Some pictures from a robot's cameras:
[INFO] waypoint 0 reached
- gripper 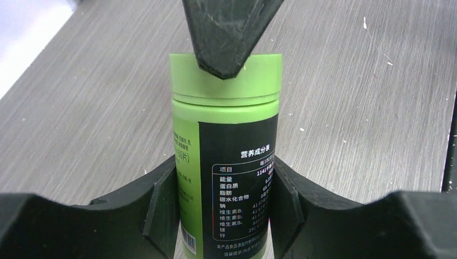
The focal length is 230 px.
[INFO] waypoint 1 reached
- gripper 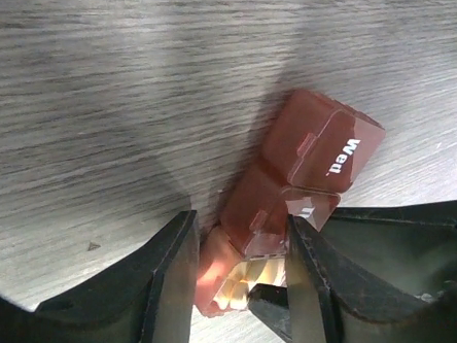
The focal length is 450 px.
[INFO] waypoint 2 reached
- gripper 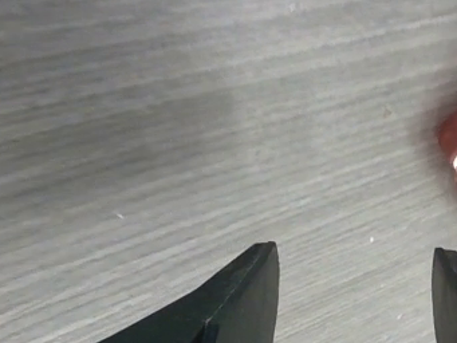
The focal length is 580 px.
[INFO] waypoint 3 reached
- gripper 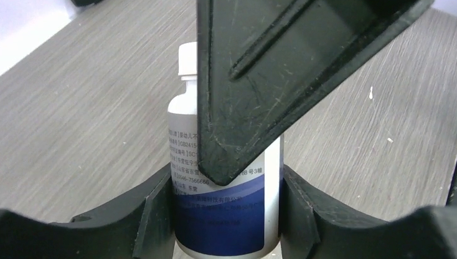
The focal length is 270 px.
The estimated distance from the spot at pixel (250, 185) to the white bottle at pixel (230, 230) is 1.9 centimetres.
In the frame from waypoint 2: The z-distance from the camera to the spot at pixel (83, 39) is 15.3 centimetres.
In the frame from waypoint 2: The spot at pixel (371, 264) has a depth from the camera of 22.5 centimetres.
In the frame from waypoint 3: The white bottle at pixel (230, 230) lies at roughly 10.3 centimetres from the camera.
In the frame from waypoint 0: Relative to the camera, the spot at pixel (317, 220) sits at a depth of 6.1 centimetres.
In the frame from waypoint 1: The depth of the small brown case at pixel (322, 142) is 13.9 centimetres.
